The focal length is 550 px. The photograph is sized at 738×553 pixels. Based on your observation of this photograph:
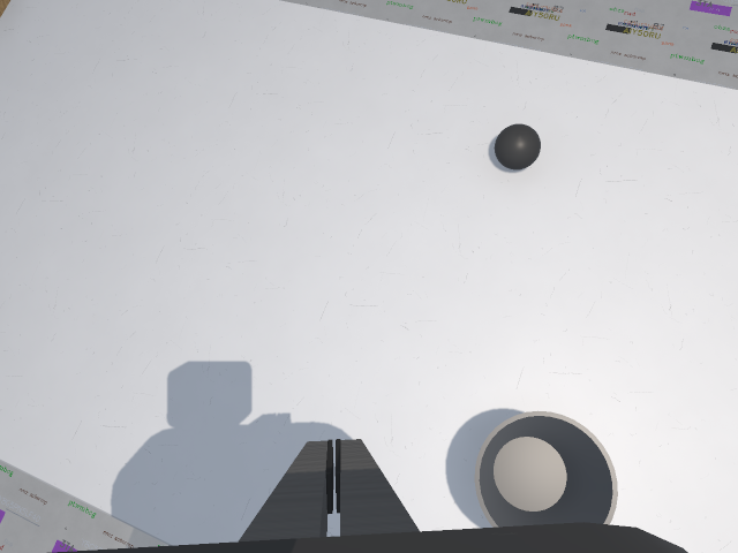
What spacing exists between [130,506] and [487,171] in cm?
43.3

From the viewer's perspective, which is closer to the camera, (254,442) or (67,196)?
(254,442)

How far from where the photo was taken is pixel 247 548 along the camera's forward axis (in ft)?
0.22

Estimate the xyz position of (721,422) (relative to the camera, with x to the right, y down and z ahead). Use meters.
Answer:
(0.268, 0.111, 0.419)

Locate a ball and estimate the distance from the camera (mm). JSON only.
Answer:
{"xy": [517, 146], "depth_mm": 469}

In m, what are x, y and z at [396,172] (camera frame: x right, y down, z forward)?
(0.026, -0.099, 0.522)

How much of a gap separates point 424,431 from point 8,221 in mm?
481

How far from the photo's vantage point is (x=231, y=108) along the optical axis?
0.57 metres

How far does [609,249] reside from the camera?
0.47 metres

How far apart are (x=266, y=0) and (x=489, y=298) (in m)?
0.41

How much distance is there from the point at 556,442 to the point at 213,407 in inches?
11.34

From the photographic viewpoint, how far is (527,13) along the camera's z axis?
1.58 m

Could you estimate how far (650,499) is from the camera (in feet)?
1.35

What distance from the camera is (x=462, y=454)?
443 millimetres

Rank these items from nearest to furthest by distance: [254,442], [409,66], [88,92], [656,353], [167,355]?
[656,353], [254,442], [167,355], [409,66], [88,92]

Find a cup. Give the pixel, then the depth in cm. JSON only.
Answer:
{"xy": [544, 472], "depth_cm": 42.6}

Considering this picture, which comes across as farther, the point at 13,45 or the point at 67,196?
the point at 13,45

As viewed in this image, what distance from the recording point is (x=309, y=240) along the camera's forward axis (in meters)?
0.52

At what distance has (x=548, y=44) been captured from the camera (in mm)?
1543
